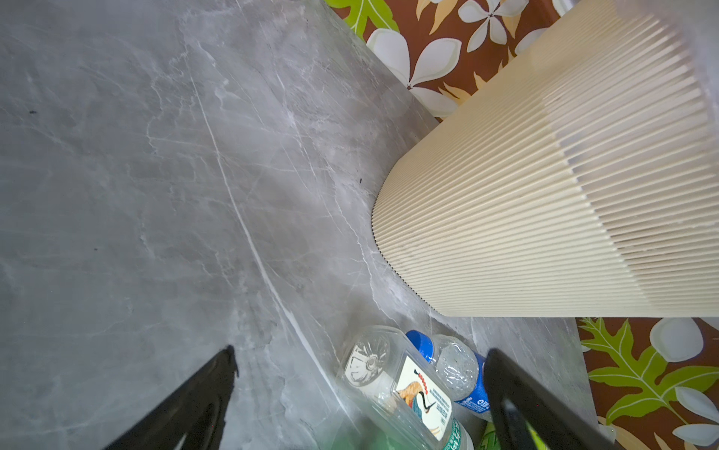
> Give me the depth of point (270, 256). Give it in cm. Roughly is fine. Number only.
23
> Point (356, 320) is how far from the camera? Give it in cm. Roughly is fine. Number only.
26
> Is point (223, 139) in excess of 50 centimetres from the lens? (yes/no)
no
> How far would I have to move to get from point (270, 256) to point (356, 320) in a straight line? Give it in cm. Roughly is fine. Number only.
11
